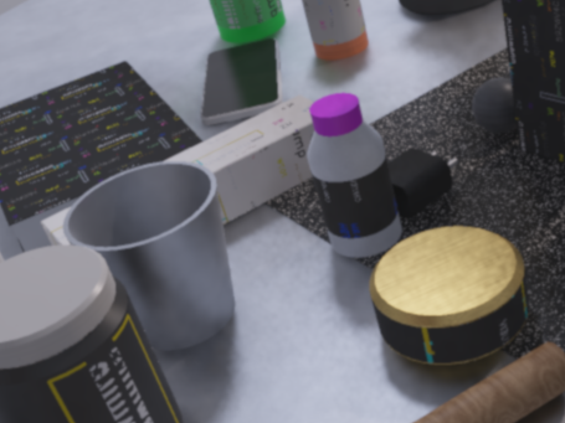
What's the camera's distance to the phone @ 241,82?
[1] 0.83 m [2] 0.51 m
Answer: [1]
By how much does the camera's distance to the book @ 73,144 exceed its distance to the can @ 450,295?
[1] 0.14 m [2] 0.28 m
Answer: [2]
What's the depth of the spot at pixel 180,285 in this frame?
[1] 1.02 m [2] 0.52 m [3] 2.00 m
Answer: [2]
